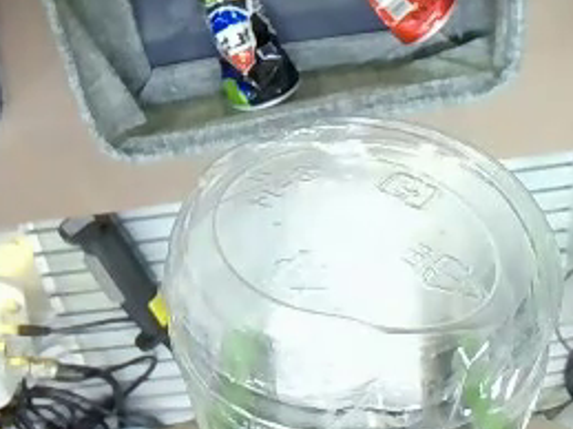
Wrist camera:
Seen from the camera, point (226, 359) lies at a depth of 3.9 inches.
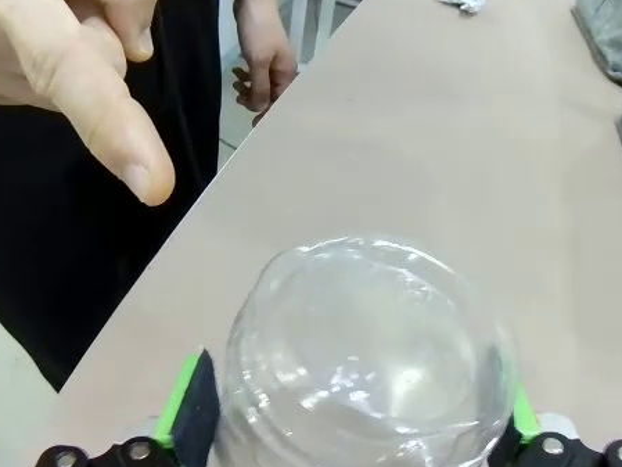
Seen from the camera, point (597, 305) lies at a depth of 9.6 inches.
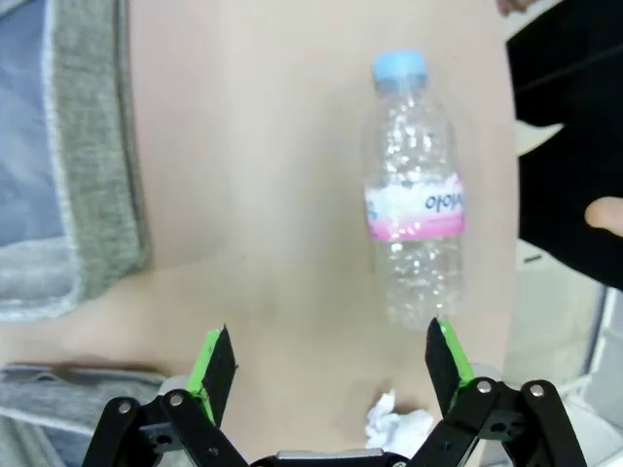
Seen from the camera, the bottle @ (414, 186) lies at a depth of 7.2 inches.
